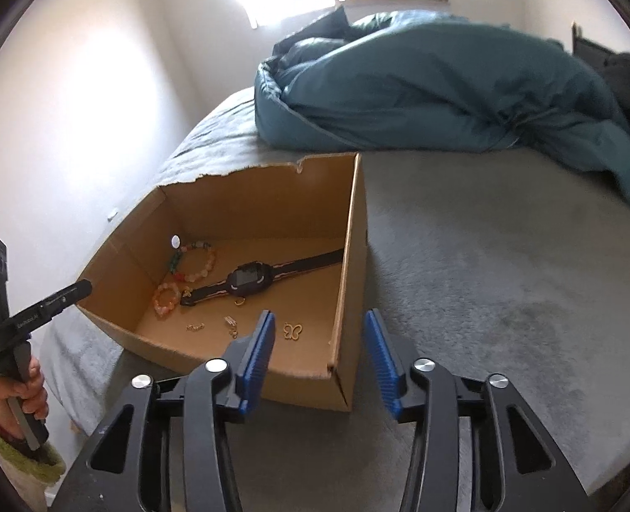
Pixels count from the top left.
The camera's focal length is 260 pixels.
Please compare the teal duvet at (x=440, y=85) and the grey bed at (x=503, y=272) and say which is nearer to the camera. The closer one is the grey bed.
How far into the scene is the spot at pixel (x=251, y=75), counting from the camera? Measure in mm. I'd estimate 1607 mm.
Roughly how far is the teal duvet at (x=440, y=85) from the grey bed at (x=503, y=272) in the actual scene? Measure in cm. About 35.0 cm apart.
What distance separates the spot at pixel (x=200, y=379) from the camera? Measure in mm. About 69 mm from the camera.
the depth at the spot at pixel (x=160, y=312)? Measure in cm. I'd say 29.4 cm.
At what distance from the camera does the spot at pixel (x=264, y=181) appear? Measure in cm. 28.7 cm, roughly.
